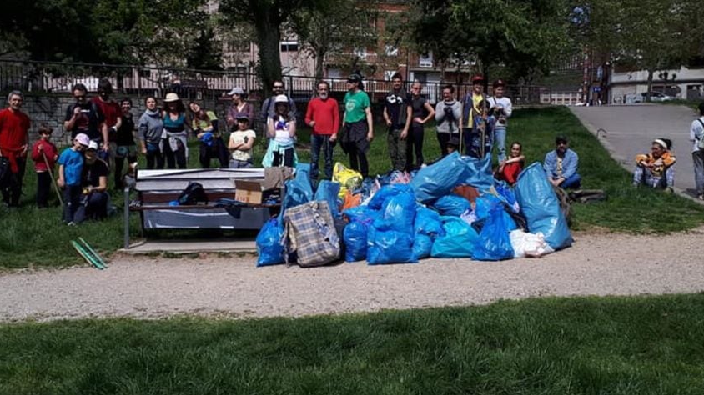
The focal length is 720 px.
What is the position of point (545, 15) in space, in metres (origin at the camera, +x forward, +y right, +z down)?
(27.73, 7.43, -6.99)

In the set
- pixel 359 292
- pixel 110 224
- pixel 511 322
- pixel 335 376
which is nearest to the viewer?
pixel 335 376

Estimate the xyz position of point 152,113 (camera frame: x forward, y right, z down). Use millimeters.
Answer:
(11140, -3101, -1301)

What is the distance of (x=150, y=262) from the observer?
25.4ft

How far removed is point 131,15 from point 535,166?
79.3 ft

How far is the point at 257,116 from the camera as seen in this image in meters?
22.3

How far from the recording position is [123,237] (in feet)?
28.3

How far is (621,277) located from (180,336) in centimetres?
398

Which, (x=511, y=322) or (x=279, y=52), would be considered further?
(x=279, y=52)

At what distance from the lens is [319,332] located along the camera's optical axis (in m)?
4.77

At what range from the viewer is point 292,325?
5043mm

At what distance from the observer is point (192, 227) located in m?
8.48

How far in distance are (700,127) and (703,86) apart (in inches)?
2551

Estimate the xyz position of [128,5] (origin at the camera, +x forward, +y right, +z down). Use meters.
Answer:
(24.46, -7.66, -6.57)

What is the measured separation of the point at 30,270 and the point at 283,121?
167 inches

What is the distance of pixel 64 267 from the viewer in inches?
297

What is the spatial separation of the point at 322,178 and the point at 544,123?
13.1 metres

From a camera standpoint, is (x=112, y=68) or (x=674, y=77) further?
(x=674, y=77)

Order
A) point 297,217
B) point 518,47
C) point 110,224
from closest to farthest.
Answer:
point 297,217 < point 110,224 < point 518,47

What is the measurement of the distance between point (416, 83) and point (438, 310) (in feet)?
24.4

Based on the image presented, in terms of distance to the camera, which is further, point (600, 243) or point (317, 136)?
point (317, 136)

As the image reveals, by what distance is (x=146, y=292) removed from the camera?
20.9 ft

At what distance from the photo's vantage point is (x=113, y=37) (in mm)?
30831
